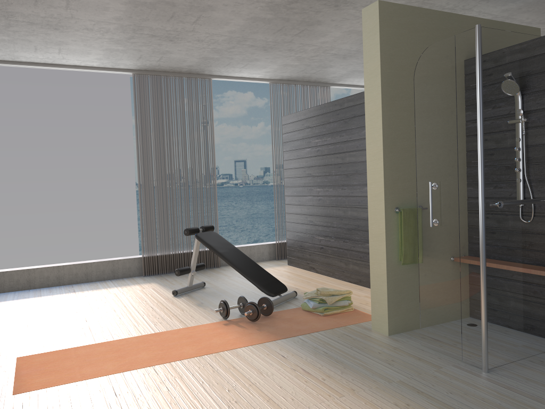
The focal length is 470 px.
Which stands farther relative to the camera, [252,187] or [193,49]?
[252,187]

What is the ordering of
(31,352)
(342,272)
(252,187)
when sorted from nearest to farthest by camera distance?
(31,352), (342,272), (252,187)

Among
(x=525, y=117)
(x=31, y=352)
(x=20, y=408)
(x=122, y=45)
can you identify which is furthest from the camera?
(x=122, y=45)

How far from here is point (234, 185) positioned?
3623cm

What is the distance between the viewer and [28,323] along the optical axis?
14.2 ft

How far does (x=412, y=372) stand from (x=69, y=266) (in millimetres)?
4683

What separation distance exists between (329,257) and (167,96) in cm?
310

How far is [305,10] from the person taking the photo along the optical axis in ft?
14.2

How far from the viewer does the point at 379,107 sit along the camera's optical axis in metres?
3.54

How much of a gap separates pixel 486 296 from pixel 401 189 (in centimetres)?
107

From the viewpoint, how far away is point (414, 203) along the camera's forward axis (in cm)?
368

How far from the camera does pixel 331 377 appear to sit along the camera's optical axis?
9.46 ft

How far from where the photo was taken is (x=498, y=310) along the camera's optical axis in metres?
2.89

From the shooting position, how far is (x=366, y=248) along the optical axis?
5.20 metres

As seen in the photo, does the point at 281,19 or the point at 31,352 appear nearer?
the point at 31,352

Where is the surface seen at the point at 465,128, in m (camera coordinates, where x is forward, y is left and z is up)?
(2.88, -1.18, 0.47)

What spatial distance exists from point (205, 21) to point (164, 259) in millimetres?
3322

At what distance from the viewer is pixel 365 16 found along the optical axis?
143 inches

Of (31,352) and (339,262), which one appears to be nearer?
(31,352)

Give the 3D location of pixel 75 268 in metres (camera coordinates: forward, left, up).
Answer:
(6.08, 2.53, -0.83)

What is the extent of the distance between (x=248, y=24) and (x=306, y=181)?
7.52 ft

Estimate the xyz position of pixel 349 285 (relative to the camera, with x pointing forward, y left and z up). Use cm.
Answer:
(536, -87, -92)

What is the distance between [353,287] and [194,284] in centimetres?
182
